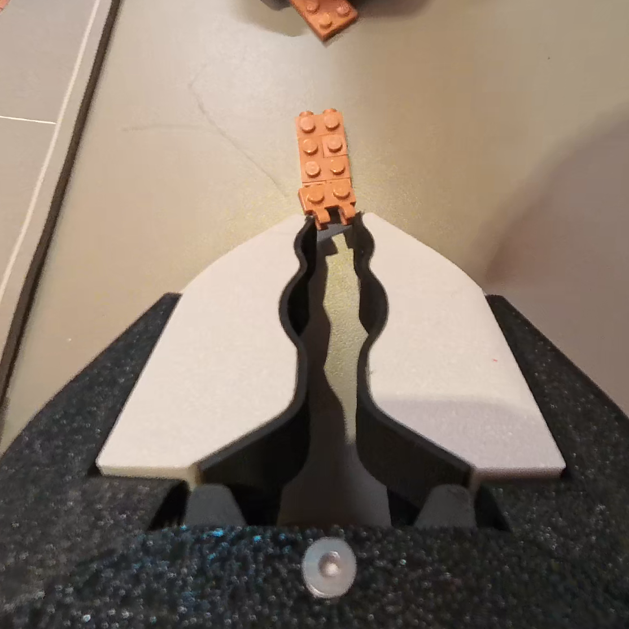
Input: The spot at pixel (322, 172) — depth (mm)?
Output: Depth: 144 mm.
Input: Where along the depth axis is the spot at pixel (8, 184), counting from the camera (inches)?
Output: Somewhere near 6.0 in.
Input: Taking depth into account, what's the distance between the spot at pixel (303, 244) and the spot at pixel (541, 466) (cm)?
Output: 7.1 cm
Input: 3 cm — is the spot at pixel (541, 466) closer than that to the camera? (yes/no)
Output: No
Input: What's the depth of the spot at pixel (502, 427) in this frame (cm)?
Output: It's about 7.0 cm away.
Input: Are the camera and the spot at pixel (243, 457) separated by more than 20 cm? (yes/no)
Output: No
